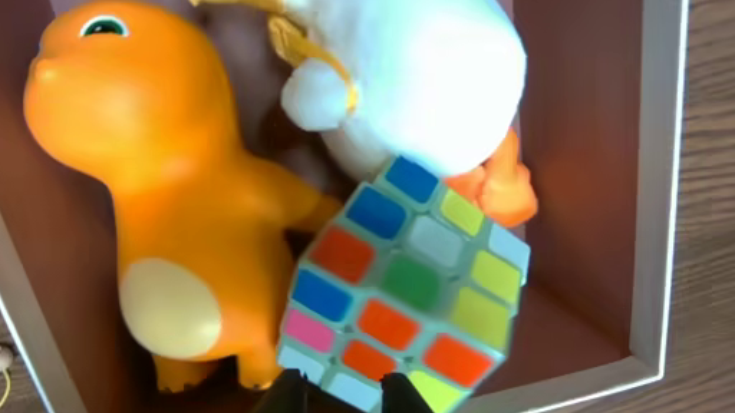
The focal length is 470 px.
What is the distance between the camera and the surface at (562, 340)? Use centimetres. About 19.0 cm.
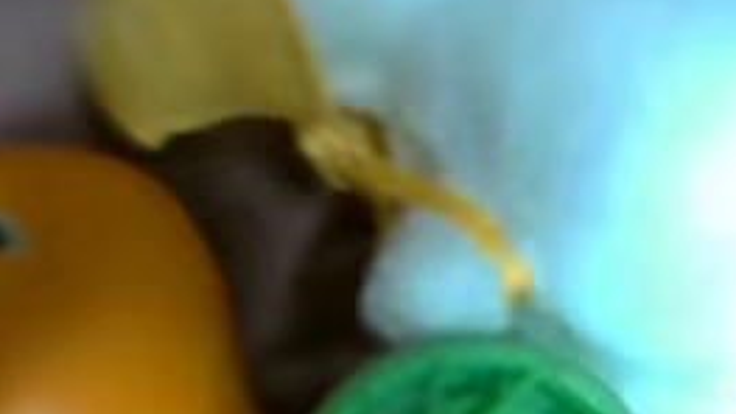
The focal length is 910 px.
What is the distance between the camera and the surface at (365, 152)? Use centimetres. About 13.5 cm.
